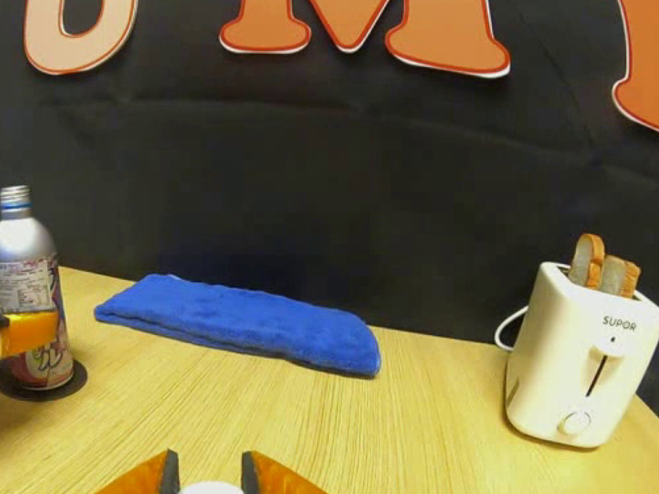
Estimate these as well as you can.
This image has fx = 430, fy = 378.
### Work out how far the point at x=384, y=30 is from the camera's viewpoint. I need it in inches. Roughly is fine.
approximately 18 in

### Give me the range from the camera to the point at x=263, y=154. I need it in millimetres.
approximately 550 mm

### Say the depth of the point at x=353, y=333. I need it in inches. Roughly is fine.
approximately 21 in

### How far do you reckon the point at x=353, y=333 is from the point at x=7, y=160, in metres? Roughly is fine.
approximately 0.70 m

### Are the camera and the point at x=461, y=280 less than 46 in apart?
yes

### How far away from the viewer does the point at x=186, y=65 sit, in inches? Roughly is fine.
approximately 20 in

